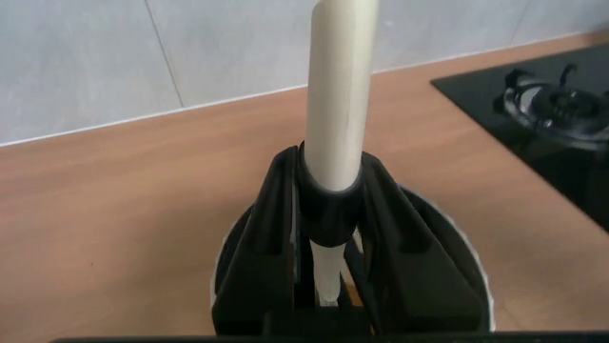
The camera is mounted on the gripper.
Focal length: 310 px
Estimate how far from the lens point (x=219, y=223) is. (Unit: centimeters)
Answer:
Its depth is about 43.0 centimeters.
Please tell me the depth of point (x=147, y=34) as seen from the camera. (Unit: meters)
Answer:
Roughly 0.525 meters from the viewpoint.
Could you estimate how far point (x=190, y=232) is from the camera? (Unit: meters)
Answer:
About 0.419 meters from the camera.
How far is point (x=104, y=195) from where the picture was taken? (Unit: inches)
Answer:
The depth is 18.1 inches.
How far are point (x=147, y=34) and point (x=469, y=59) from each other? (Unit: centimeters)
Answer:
roughly 71.4 centimeters
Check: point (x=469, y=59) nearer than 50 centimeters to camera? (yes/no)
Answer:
No.
